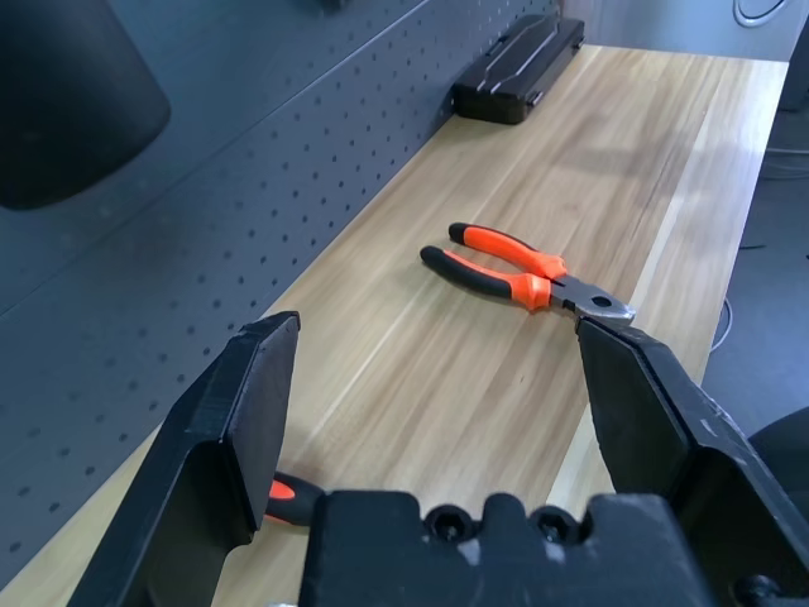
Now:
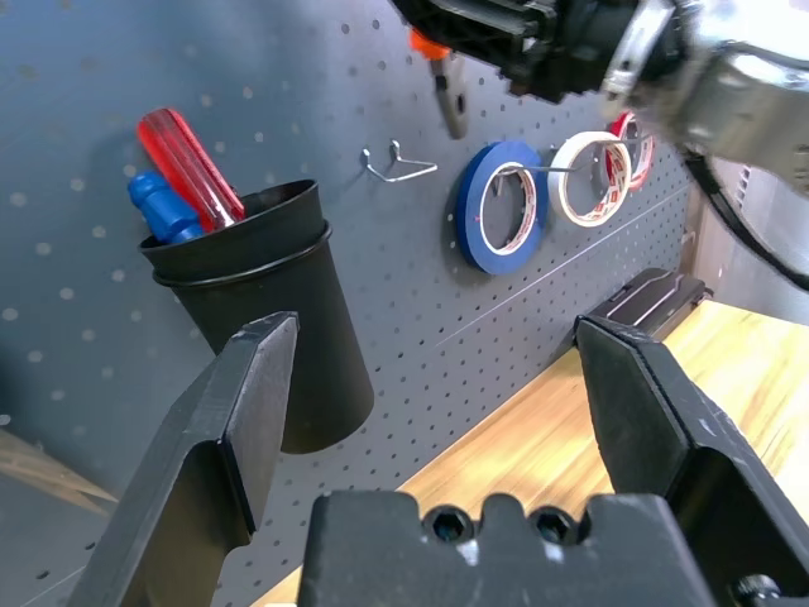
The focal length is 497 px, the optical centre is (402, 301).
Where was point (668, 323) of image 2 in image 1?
[550, 70]
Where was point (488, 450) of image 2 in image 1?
[377, 235]
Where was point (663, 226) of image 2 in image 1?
out of view
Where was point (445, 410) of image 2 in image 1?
[317, 195]
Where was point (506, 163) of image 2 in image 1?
out of view
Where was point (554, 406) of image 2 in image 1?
[442, 176]
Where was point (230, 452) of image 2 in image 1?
on the gripper
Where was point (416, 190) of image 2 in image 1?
out of view
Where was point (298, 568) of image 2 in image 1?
hidden
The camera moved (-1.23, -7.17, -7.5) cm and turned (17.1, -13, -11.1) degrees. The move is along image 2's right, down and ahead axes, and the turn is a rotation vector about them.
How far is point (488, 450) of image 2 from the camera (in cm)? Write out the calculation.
Match in image 1: (377, 235)
Lens distortion: small
Corrected for the turn = (377, 235) rotated by (-17.1, 13, 11.1) degrees = (490, 392)
Disparity in y = 392 − 450 = -58 px
Pixels from centre = 392 − 301 = 91 px
Depth = (focal length × move down − pixels from centre × move ahead) / disparity = (497 × (-7.17) − 91 × (-7.5)) / (-58) = (-3563.49 − (-682.5)) / (-58) = -2880.99 / (-58) = 49.7 cm
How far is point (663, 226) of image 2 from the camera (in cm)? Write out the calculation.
Match in image 1: out of view, so can't triangulate
Depth by eye ≈ 71.4 cm
